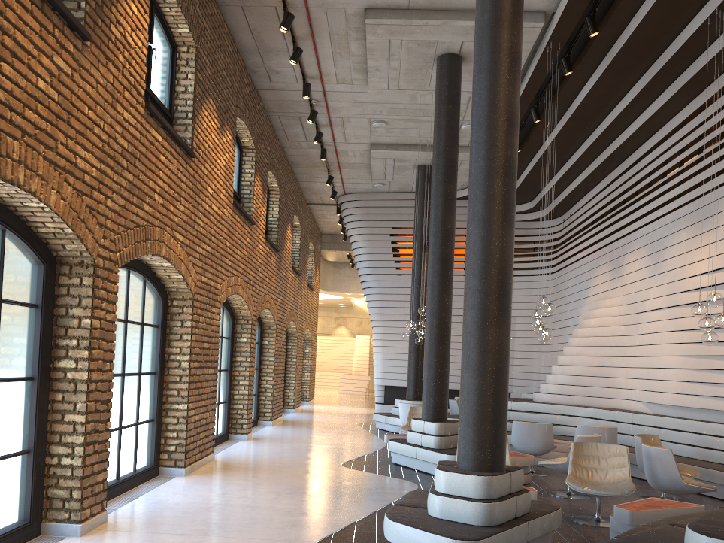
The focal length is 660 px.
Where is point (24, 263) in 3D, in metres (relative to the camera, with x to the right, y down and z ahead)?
(-2.55, -0.06, 5.00)

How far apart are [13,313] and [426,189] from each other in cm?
1135

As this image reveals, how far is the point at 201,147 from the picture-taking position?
8.48 metres

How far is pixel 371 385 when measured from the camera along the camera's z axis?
36.5 metres

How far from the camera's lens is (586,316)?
515 inches

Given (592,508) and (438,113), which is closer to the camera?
(592,508)

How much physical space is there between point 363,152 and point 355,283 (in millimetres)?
16266

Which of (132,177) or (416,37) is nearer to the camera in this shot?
(132,177)

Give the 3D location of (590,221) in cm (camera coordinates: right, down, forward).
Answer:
(483, -104, 1432)

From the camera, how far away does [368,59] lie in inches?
405

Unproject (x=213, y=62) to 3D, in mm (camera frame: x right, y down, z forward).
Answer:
(-1949, -2715, 8993)

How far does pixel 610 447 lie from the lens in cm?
687

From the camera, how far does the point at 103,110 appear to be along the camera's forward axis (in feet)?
18.2

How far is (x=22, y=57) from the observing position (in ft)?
14.2

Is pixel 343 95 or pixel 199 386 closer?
pixel 199 386

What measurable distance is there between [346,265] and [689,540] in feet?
92.2

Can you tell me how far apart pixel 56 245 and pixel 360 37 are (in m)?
6.14

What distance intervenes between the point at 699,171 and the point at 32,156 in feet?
27.7

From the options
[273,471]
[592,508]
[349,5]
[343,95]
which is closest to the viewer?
[592,508]

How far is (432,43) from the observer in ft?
32.0

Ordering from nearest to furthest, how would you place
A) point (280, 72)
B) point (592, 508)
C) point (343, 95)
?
point (592, 508) → point (280, 72) → point (343, 95)

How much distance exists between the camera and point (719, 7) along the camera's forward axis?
778 cm

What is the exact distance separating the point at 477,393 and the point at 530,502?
3.40 ft
